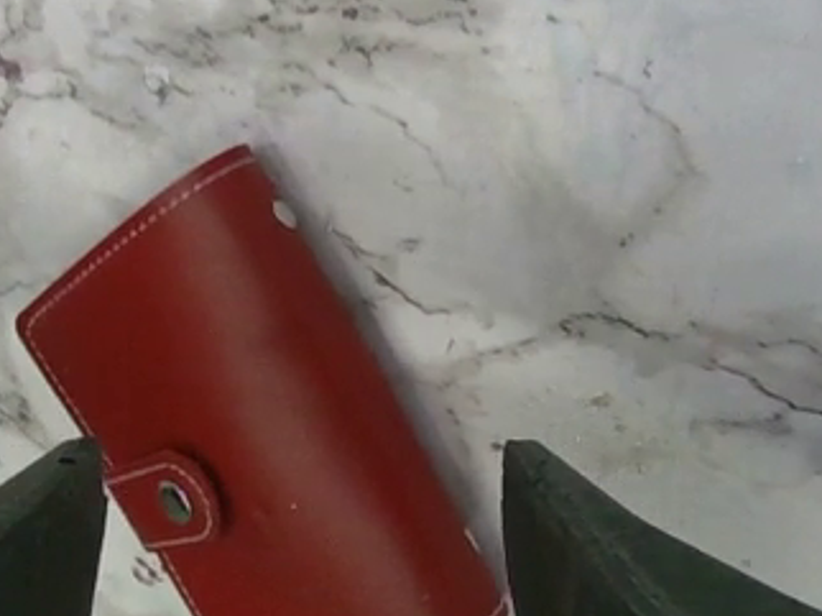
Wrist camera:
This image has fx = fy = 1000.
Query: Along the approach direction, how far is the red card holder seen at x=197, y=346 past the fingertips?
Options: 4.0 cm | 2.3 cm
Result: 4.0 cm
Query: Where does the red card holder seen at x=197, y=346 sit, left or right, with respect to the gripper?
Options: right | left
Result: left
